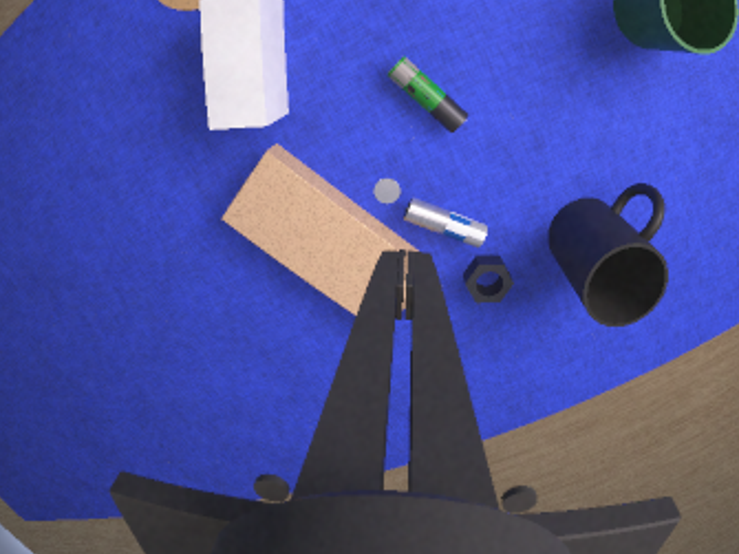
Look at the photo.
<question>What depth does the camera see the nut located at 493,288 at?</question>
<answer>~43.1 cm</answer>
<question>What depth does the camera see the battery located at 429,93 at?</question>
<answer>~34.3 cm</answer>
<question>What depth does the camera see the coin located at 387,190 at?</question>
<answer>~40.2 cm</answer>
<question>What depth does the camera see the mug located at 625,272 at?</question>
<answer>~37.2 cm</answer>
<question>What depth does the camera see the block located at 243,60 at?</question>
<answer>~30.2 cm</answer>
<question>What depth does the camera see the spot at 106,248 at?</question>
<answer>~45.8 cm</answer>
